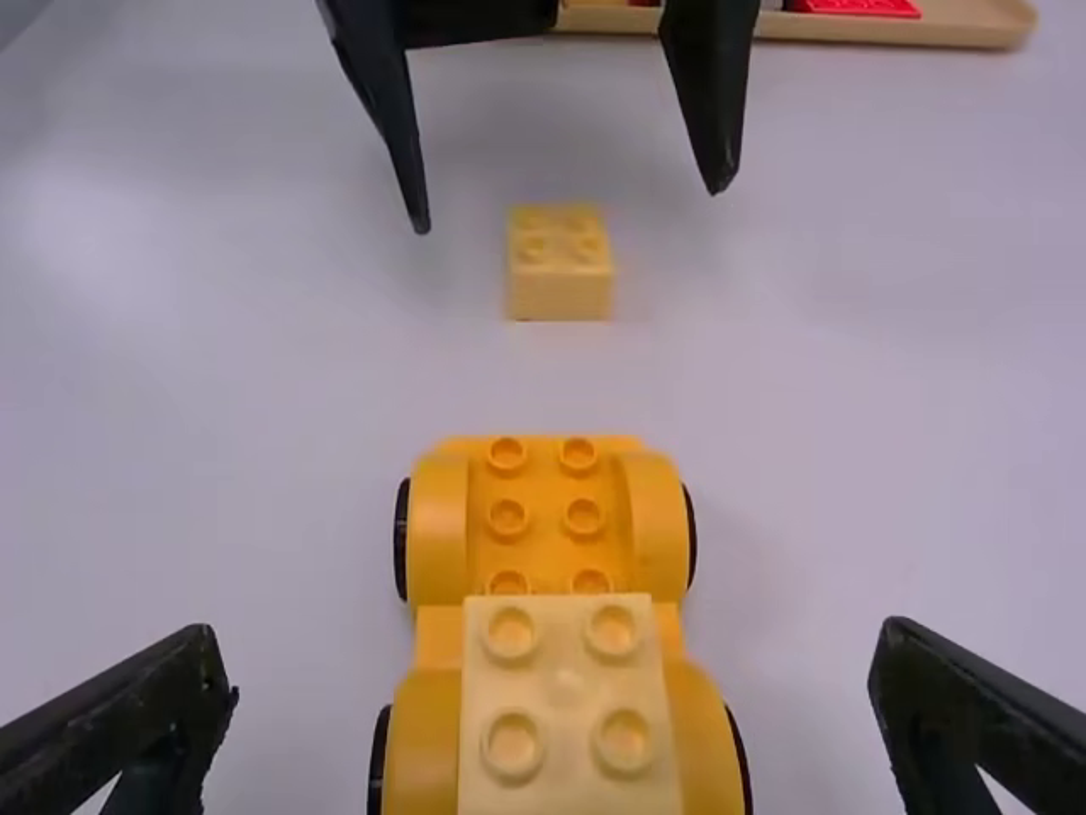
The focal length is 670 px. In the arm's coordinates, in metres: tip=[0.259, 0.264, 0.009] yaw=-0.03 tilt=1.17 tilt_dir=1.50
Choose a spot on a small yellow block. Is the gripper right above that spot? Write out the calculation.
Small yellow block: at (560, 272)
Where the gripper would land: (545, 684)
Offset right in the image ≈ 0.007 m
Offset up in the image ≈ 0.126 m
Image right, in the arm's axes = (cos(yaw), sin(yaw)) = (cos(-0.03), sin(-0.03)) = (1.000, -0.030)
Image up, in the arm's axes = (-sin(yaw), cos(yaw)) = (0.030, 1.000)
Move = offset right * image right + offset up * image up = 0.007 * (1.000, -0.030) + 0.126 * (0.030, 1.000) = (0.011, 0.126) m
Goal = tip + move = (0.259, 0.264) + (0.011, 0.126) = (0.270, 0.390) m
Distance to move = sqrt(0.011^2 + 0.126^2) = 0.126 m
Lined up (within 0.02 m)? 0.126 >= 0.02, so no
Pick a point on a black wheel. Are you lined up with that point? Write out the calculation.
Black wheel: at (382, 722)
Where the gripper would land: (545, 684)
Offset right in the image ≈ -0.026 m
Offset up in the image ≈ -0.003 m
Image right, in the arm's axes = (cos(yaw), sin(yaw)) = (cos(-0.03), sin(-0.03)) = (1.000, -0.030)
Image up, in the arm's axes = (-sin(yaw), cos(yaw)) = (0.030, 1.000)
Move = offset right * image right + offset up * image up = -0.026 * (1.000, -0.030) + (-0.003) * (0.030, 1.000) = (-0.026, -0.002) m
Goal = tip + move = (0.259, 0.264) + (-0.026, -0.002) = (0.233, 0.262) m
Distance to move = sqrt((-0.026)^2 + (-0.002)^2) = 0.026 m
Lined up (within 0.02 m)? 0.026 >= 0.02, so no
